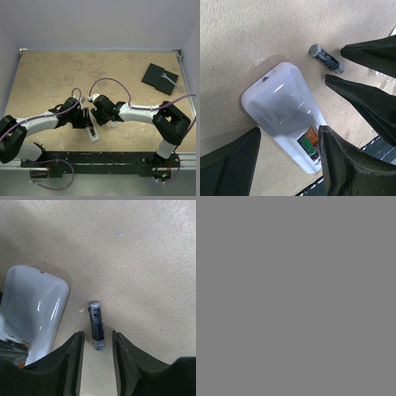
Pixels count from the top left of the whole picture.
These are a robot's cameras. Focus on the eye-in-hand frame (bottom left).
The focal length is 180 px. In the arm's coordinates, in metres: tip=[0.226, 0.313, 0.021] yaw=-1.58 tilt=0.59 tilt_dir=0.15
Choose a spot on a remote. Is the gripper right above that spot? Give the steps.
Remote: at (32, 301)
Going straight down, the gripper lands at: (98, 331)
Gap right in the picture ≈ -0.050 m
Gap up in the picture ≈ 0.027 m
Picture right, in the arm's axes = (cos(yaw), sin(yaw)) = (cos(-1.58), sin(-1.58)) = (-0.009, -1.000)
Picture up, in the arm's axes = (-sin(yaw), cos(yaw)) = (1.000, -0.009)
Move = gap right × picture right + gap up × picture up = -0.050 × (-0.009, -1.000) + 0.027 × (1.000, -0.009) = (0.027, 0.050) m
New position = tip + move = (0.226, 0.313) + (0.027, 0.050) = (0.253, 0.363) m
Length of the move = √(0.027² + 0.050²) = 0.057 m
Lined up (within 0.02 m)? 0.057 ≥ 0.02, so no
